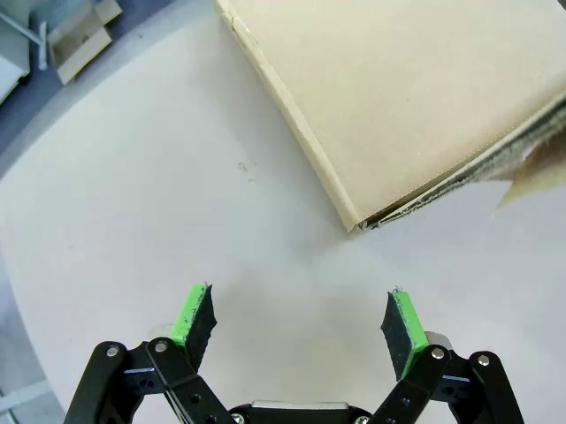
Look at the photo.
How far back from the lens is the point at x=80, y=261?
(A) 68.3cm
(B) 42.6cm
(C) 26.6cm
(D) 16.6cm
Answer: (C)
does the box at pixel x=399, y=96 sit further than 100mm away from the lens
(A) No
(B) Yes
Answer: (B)
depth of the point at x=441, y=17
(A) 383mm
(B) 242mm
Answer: (B)
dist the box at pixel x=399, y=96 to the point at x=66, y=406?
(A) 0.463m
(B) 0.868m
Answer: (A)
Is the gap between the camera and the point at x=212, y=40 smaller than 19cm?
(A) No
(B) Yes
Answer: (A)
